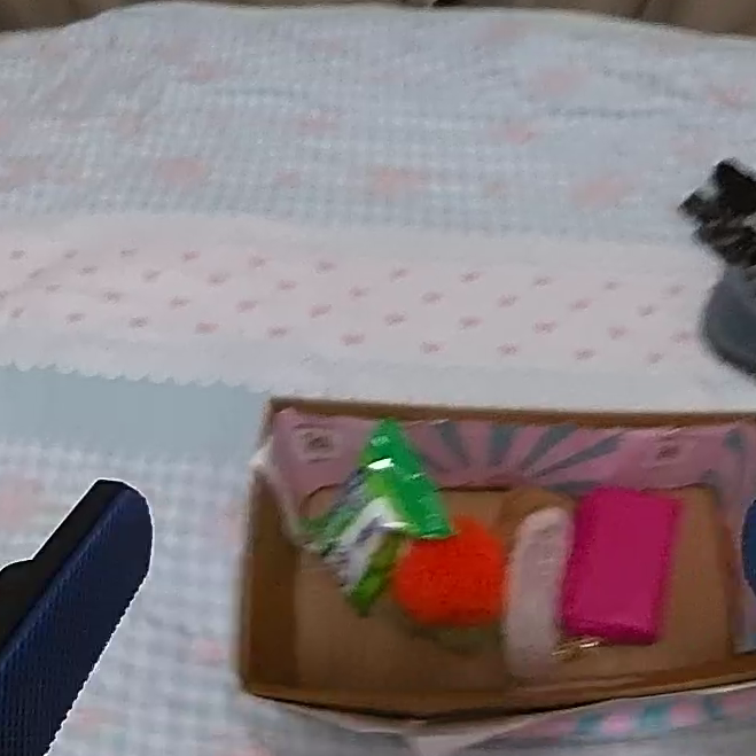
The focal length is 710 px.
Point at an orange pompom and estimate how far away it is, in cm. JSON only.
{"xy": [450, 581], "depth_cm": 38.5}
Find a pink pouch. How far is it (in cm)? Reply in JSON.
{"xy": [622, 563], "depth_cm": 40.6}
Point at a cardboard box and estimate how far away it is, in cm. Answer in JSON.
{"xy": [289, 644], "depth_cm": 37.8}
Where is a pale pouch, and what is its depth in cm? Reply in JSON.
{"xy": [538, 598], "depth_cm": 40.0}
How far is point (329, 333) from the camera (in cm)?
55.5
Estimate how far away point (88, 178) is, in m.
0.642
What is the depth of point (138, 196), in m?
0.631
